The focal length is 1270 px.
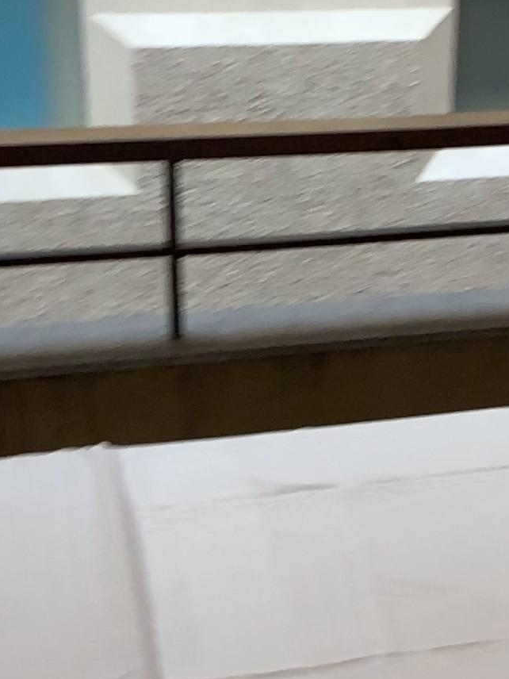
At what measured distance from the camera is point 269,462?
161 centimetres

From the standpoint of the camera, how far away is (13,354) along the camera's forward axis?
99.8 inches

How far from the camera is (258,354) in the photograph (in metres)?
2.64

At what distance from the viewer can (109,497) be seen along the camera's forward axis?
1.54 metres

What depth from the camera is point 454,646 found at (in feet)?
4.18

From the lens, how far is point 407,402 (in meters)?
2.65

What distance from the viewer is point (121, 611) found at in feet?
4.38

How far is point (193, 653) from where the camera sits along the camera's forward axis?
1.27 m

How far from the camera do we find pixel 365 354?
2716 mm
